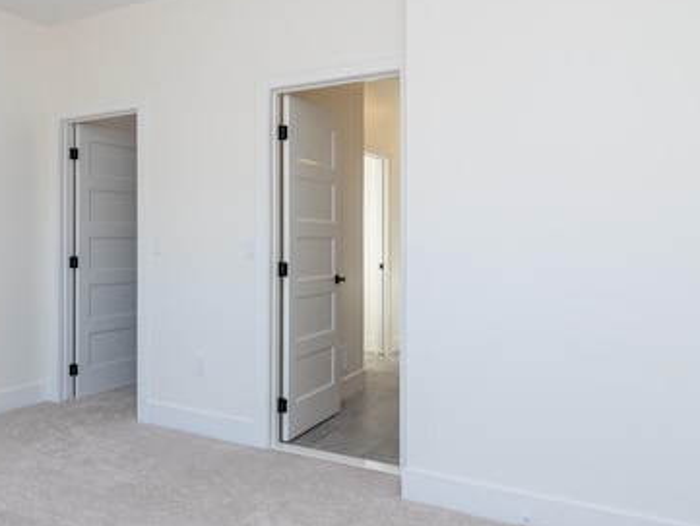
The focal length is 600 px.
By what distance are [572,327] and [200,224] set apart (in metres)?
2.23

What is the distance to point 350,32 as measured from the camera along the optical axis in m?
3.36

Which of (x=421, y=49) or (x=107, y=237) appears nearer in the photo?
(x=421, y=49)

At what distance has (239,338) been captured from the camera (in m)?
3.68

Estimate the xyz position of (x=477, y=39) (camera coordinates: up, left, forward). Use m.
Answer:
(1.00, -0.56, 2.81)

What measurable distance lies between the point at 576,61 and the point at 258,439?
259cm

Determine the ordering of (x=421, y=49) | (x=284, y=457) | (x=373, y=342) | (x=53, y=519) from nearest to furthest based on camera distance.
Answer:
(x=53, y=519)
(x=421, y=49)
(x=284, y=457)
(x=373, y=342)

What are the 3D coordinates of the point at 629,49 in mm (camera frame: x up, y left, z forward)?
(846, -1083, 2584)

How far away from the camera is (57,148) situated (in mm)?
4329

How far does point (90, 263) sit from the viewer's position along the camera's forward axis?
4.56 metres

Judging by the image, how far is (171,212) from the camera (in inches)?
152

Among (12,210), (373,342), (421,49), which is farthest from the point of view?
(373,342)

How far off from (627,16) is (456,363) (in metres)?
1.59

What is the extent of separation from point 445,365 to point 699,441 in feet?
3.18

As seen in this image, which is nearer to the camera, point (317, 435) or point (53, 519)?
point (53, 519)

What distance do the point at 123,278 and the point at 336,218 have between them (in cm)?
198

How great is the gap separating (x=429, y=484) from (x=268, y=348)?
1.22m

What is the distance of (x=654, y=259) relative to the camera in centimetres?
257

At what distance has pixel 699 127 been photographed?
8.21 ft

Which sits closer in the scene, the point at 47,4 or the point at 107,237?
the point at 47,4

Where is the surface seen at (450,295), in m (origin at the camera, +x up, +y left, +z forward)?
(-0.15, -0.45, 2.88)

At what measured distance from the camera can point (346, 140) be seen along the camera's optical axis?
14.9 ft

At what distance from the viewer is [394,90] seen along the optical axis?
584 cm
